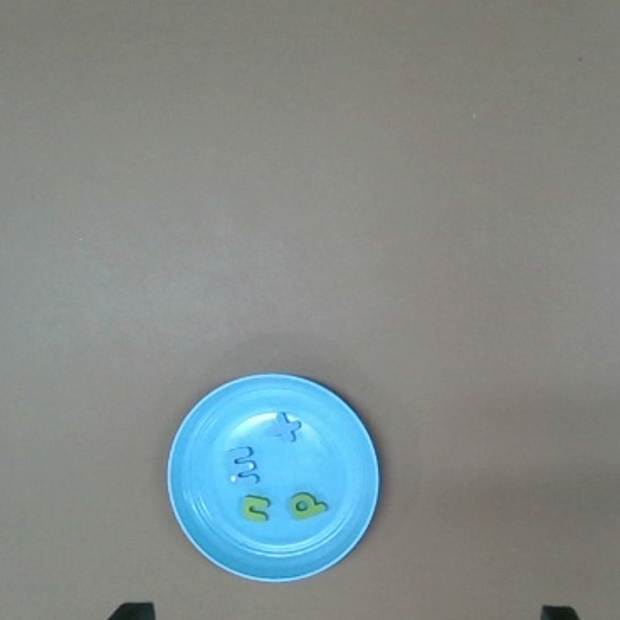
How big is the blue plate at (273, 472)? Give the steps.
Actual size ~ 19.8 cm
Edge pixels: (168, 478), (378, 478)
Size in pixels = 378 - 168 = 210 px
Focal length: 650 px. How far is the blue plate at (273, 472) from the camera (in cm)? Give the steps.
Depth = focal length * actual size / size in pixels = 650 * 19.8 / 210 = 61.3 cm
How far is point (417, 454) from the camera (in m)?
0.633
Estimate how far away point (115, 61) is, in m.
0.600
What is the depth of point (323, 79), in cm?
60.0
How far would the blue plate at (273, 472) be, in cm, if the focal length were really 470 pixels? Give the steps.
Depth = focal length * actual size / size in pixels = 470 * 19.8 / 210 = 44.3 cm
